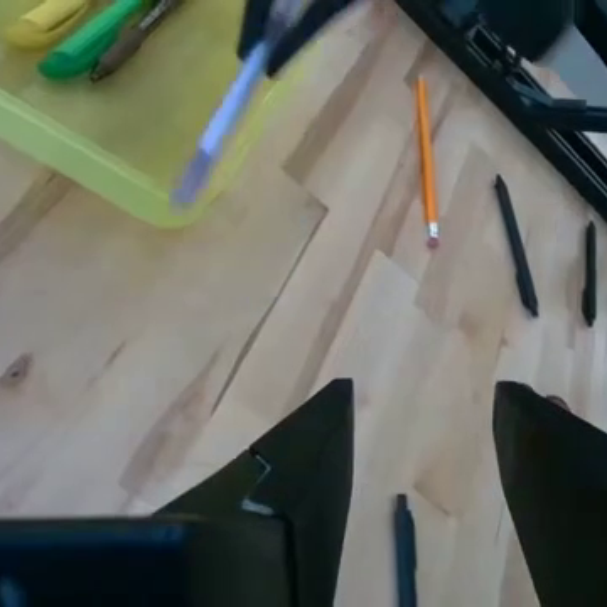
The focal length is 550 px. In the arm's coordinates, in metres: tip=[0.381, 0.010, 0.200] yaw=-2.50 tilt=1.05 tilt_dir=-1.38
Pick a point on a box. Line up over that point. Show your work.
Box: at (86, 118)
Going straight down, the gripper lands at: (137, 532)
Offset right in the picture ≈ -0.076 m
Offset up in the picture ≈ 0.199 m
Picture right, in the arm's axes = (cos(yaw), sin(yaw)) = (cos(-2.50), sin(-2.50)) = (-0.801, -0.598)
Picture up, in the arm's axes = (-sin(yaw), cos(yaw)) = (0.598, -0.801)
Move = offset right * picture right + offset up * picture up = -0.076 * (-0.801, -0.598) + 0.199 * (0.598, -0.801) = (0.180, -0.114) m
New position = tip + move = (0.381, 0.010) + (0.180, -0.114) = (0.561, -0.104) m
Distance to move = sqrt(0.180^2 + (-0.114)^2) = 0.213 m
Lined up before moving (within 0.02 m)? 0.213 >= 0.02, so no
